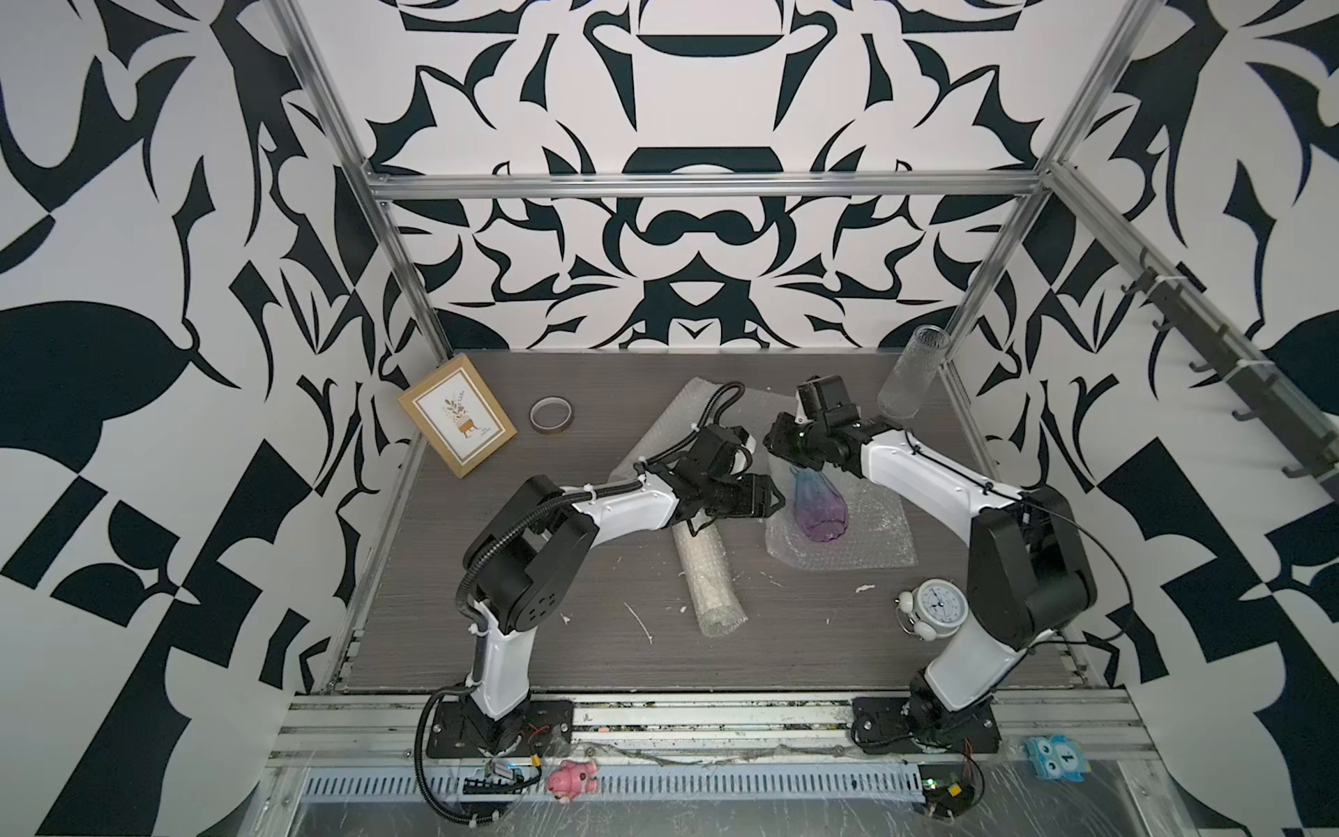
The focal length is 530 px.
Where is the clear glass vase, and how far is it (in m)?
(904, 388), 1.090 m
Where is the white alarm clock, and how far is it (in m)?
(936, 608), 0.826 m
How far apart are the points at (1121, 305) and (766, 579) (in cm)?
69.0
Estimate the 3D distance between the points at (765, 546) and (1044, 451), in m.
0.54
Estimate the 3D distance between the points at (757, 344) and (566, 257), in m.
0.49
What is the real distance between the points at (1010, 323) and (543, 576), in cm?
101.6
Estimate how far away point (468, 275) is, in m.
1.11
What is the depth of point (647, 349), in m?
1.27
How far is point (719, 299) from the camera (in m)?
1.15
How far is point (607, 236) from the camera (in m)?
1.05
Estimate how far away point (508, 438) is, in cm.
105.5
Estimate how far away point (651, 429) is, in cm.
100.5
